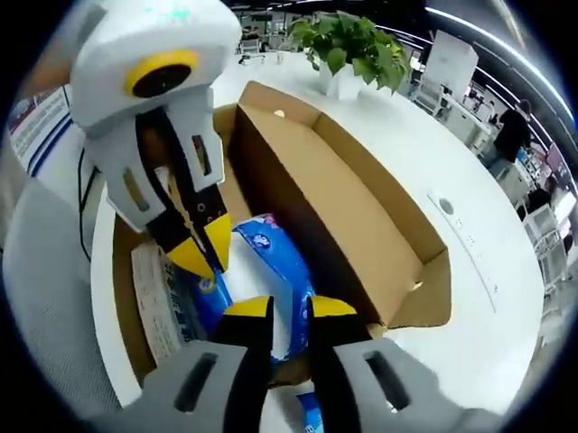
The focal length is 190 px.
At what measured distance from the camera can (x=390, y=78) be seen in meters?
0.359

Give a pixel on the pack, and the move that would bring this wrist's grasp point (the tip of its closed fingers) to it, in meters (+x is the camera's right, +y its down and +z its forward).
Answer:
(271, 262), offset (-0.025, -0.018, 0.015)

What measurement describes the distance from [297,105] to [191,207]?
0.253m

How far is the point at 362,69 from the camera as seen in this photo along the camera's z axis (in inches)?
14.02

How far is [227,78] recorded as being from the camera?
58.8cm

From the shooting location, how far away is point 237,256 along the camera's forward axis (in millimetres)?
146

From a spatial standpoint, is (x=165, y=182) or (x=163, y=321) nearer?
(x=163, y=321)

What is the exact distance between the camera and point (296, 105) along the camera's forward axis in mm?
276

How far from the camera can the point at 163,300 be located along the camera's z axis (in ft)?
0.338

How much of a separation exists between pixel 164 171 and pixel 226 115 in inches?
4.65

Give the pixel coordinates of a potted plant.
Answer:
(348, 41)

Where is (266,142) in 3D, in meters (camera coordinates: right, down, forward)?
(-0.022, -0.068, 0.173)

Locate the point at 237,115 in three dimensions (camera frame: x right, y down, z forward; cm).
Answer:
(-7.1, -13.5, 23.1)

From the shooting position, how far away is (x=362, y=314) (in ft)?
0.335

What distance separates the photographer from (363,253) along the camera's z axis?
12.5 cm

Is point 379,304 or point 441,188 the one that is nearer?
point 379,304

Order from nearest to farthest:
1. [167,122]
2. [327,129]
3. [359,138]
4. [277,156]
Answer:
1. [167,122]
2. [277,156]
3. [327,129]
4. [359,138]

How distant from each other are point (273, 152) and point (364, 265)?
4.74 inches

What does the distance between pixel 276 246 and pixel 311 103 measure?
0.452m
